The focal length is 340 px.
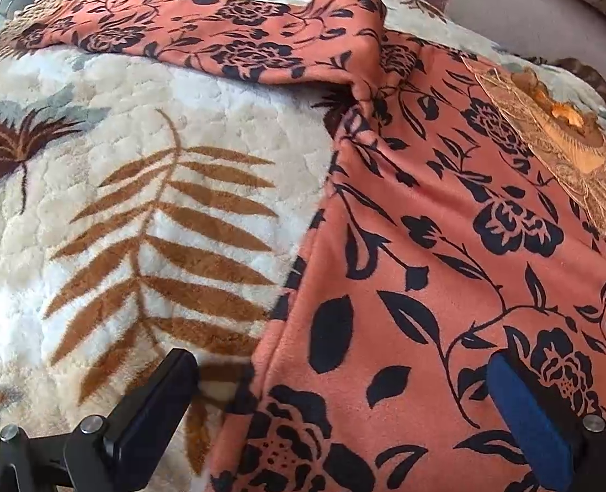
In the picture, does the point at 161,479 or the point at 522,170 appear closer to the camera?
the point at 161,479

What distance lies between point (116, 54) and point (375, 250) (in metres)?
0.260

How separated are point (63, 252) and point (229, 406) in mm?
98

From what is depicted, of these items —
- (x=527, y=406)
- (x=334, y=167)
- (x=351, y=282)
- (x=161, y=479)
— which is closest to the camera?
(x=527, y=406)

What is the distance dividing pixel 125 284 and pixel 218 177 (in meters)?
0.070

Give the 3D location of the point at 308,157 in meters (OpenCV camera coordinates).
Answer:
(0.002, -0.050, 0.187)

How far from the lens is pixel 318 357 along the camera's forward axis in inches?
4.71

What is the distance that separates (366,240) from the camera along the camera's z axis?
0.490 feet

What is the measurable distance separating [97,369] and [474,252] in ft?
0.607

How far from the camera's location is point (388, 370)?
12.2cm

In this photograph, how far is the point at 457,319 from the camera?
137mm

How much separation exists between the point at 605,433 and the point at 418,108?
9.36 inches

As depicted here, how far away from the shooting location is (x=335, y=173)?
0.565 feet

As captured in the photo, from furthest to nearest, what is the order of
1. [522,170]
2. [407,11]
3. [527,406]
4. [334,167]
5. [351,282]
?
[407,11]
[522,170]
[334,167]
[351,282]
[527,406]

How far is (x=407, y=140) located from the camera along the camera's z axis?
0.207 meters

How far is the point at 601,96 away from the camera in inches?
14.78

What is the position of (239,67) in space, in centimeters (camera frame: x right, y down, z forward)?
(-4.6, -12.0, 20.4)

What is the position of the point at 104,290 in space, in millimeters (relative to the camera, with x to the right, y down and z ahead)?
(-80, 17, 119)

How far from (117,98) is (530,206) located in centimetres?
29.3

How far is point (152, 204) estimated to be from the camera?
145 millimetres

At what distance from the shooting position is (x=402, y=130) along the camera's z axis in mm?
211

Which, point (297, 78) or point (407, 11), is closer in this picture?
point (297, 78)

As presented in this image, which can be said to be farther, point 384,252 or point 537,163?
point 537,163
